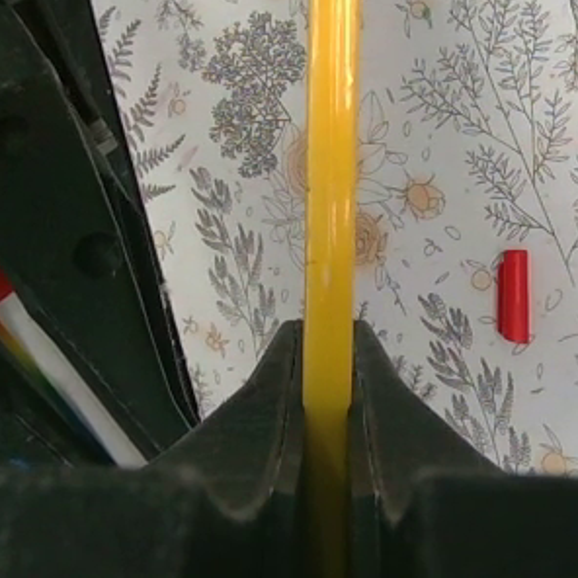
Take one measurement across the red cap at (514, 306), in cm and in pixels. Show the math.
Actual size ≈ 4.0 cm
Edges: (514, 250), (514, 340)
Size in the image = 340 − 250 = 90 px
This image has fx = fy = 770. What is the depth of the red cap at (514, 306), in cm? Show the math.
Distance from the camera = focal length × actual size ÷ size in the image = 770 × 4.0 ÷ 90 = 34.2 cm
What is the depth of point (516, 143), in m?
0.350
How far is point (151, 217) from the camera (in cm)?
42.4
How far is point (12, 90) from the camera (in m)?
0.099
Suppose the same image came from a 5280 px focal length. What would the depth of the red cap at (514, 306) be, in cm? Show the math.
Distance from the camera = focal length × actual size ÷ size in the image = 5280 × 4.0 ÷ 90 = 234.7 cm
